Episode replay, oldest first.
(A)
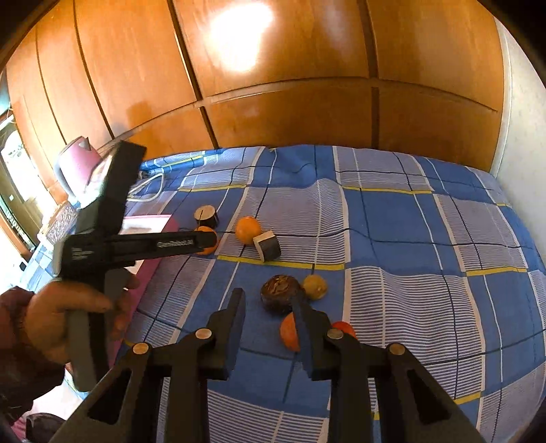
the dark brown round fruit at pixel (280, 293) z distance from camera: 19.7 centimetres
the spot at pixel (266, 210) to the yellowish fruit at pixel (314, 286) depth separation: 12.3 centimetres
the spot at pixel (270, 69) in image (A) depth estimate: 32.5 centimetres
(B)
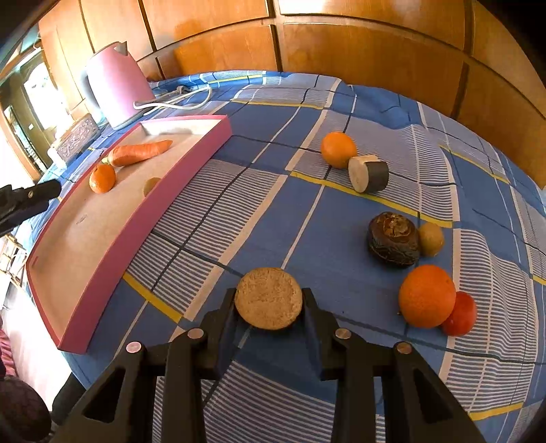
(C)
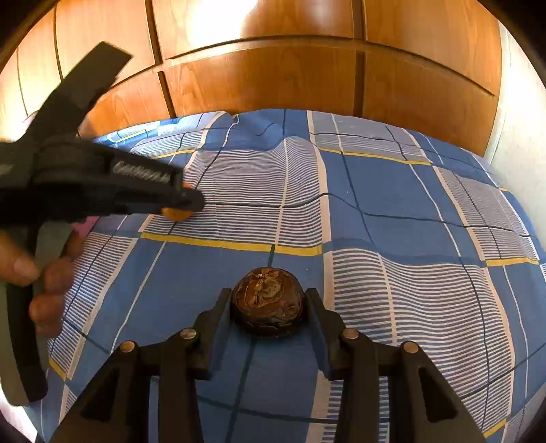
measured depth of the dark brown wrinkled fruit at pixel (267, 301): 10.3 centimetres
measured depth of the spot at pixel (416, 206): 16.7 centimetres
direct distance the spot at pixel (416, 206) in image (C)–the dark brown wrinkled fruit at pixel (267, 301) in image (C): 17.0 centimetres
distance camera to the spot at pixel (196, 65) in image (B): 38.5 centimetres
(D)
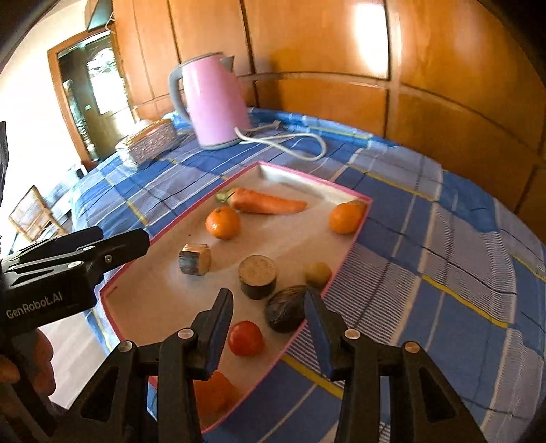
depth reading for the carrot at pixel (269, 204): 25.8 centimetres
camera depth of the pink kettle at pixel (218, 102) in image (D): 38.4 centimetres
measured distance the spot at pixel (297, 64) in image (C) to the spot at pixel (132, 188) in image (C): 36.5 centimetres
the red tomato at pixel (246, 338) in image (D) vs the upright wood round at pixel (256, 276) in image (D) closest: the red tomato
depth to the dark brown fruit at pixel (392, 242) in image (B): 11.7 centimetres
